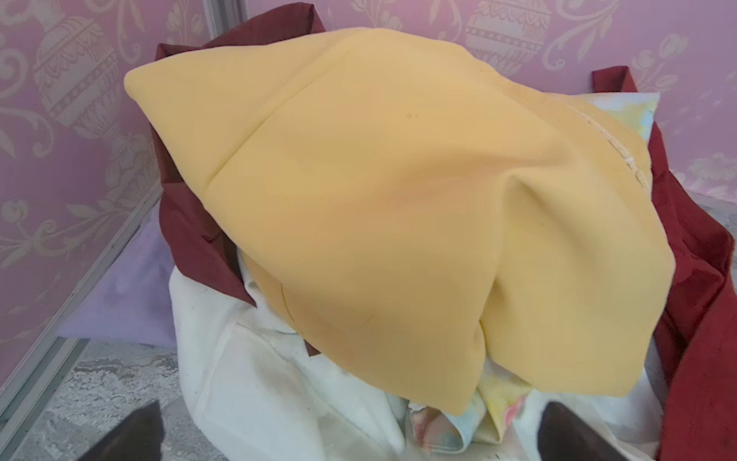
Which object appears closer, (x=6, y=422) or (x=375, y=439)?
(x=375, y=439)

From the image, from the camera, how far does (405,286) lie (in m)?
0.167

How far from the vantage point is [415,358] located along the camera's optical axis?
0.187 meters

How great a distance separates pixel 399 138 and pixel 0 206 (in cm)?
30.3

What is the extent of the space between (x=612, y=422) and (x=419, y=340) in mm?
236

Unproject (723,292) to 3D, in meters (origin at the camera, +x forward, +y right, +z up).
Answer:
(0.339, 0.292, -0.046)

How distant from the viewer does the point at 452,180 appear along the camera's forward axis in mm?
167

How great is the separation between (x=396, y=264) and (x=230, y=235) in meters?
0.083

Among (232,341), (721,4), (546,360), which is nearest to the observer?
(546,360)

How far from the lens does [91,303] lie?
0.982 ft

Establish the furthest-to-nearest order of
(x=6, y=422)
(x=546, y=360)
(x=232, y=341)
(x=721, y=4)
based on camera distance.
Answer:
(x=721, y=4), (x=6, y=422), (x=232, y=341), (x=546, y=360)

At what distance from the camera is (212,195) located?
18.6 cm

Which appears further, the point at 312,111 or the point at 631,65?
the point at 631,65

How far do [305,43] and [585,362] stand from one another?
251 mm

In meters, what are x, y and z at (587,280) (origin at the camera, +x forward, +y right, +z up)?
(0.234, 0.126, -0.026)

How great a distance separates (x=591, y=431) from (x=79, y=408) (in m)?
0.339

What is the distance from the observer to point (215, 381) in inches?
9.84

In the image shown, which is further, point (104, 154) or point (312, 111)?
point (104, 154)

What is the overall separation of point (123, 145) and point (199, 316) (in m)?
0.220

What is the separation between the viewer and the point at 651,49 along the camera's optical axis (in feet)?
1.259

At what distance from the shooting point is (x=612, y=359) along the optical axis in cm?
27.6

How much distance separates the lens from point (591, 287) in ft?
0.778

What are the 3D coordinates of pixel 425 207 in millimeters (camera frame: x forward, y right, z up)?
(162, 23, 10)
